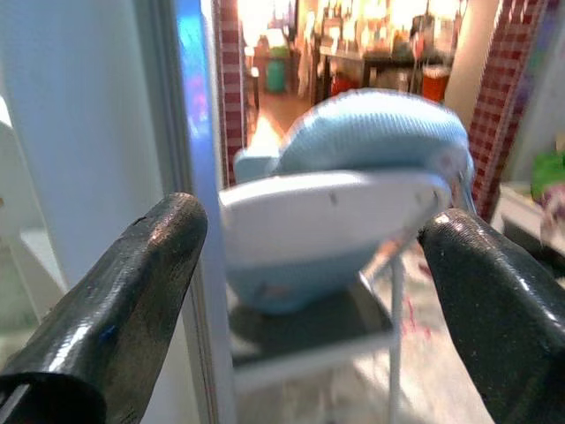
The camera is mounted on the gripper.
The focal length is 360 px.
I need to know: is the surface at column 327, row 192 over 200mm from the camera? Format: JSON
=> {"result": true}
is the light blue cushion at column 371, row 132 closer than 570mm to the camera
Format: JSON
=> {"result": true}
Tell me the distance from the viewpoint to the surface at column 65, row 103. (Unit: mm) Format: JSON
=> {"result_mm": 223}
Give me the depth of the surface at column 117, row 155. (Unit: mm) Format: JSON
=> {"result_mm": 246}
Give the depth of the surface at column 459, row 353 relative to the camera. (Unit: mm) Format: JSON
=> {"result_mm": 81}
Is the surface at column 30, row 126 located more distant from the camera compared to the surface at column 552, row 234? Format: JSON
=> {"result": false}
